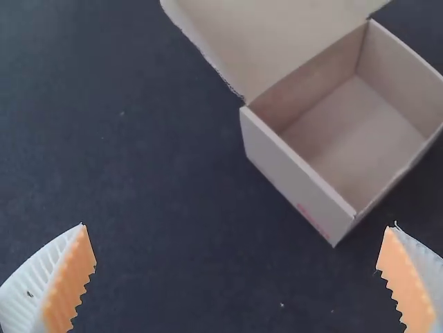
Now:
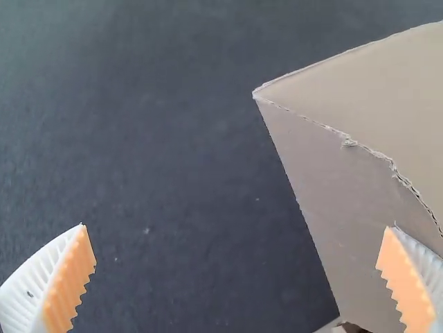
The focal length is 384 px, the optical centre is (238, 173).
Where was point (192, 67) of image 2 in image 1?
[141, 12]
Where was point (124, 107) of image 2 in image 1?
[96, 46]
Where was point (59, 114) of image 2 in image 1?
[49, 63]
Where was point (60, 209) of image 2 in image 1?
[59, 119]
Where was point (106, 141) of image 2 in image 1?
[87, 69]
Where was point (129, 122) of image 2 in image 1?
[101, 54]
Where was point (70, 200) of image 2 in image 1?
[66, 111]
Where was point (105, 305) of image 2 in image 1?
[97, 170]
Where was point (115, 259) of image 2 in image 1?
[102, 137]
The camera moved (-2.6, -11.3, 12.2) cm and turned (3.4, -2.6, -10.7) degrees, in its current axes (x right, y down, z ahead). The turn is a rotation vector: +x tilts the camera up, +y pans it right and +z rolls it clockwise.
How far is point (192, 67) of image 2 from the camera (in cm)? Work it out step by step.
Match in image 1: (141, 12)
Lens distortion: too large to triangulate
Depth by eye ≈ 39.1 cm
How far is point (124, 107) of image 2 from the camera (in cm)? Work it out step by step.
Match in image 1: (96, 46)
Lens distortion: too large to triangulate
Depth by eye ≈ 36.7 cm
